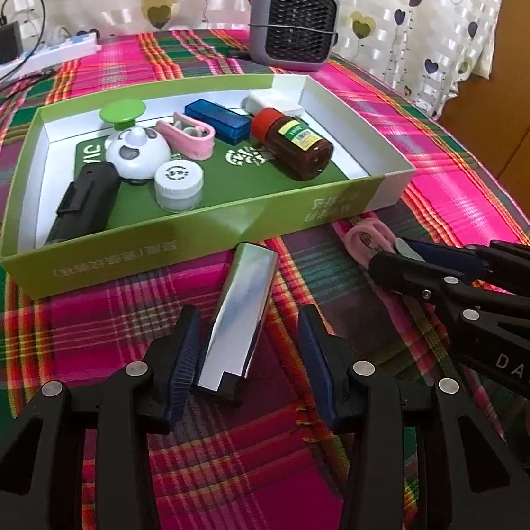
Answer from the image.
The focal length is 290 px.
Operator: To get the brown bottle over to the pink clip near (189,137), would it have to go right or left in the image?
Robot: left
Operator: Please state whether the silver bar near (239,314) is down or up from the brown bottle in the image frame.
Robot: down
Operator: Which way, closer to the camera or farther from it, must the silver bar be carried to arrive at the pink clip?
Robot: farther
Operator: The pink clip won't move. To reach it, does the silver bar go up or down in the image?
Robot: up
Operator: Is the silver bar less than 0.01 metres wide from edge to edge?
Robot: no
